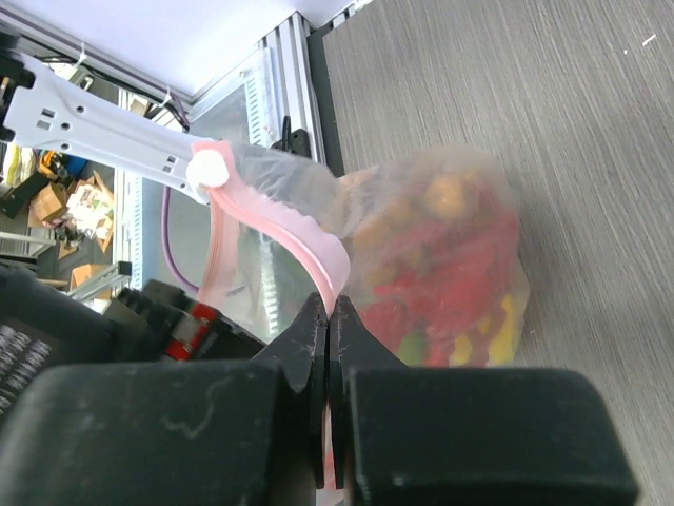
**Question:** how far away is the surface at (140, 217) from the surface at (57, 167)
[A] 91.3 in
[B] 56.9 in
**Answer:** A

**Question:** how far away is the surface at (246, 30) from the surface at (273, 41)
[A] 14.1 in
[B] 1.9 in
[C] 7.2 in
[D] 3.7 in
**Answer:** B

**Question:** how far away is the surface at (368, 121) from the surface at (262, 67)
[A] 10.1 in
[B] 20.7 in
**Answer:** A

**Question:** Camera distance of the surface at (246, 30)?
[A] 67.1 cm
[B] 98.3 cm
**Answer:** A

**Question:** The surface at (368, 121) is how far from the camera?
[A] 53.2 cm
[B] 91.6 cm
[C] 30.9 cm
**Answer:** A

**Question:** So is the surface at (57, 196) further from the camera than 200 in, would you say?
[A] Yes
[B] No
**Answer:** B

